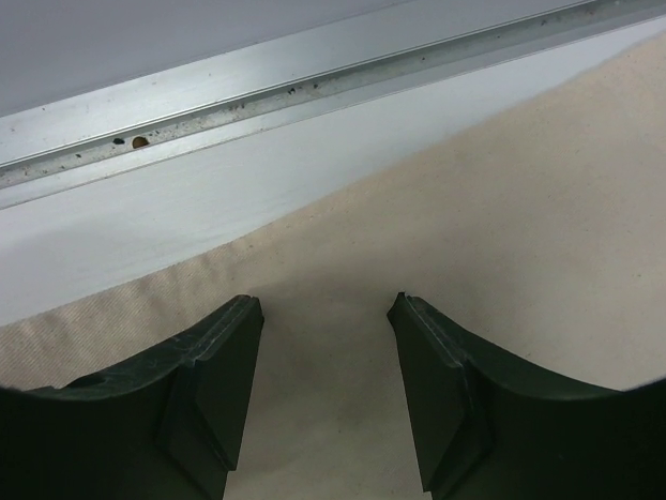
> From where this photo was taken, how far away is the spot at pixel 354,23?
Estimated at 0.167 metres.
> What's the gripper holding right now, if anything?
Nothing, the jaws are open and empty
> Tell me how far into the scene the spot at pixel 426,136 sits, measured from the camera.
I'd estimate 0.155 metres.
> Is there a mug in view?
No, there's no mug in view.
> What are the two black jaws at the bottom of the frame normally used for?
Gripping and picking up objects
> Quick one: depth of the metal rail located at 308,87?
Somewhere near 0.173 metres.
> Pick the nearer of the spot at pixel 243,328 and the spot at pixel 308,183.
Pretty sure it's the spot at pixel 243,328.
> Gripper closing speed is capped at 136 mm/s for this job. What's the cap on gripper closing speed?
136 mm/s
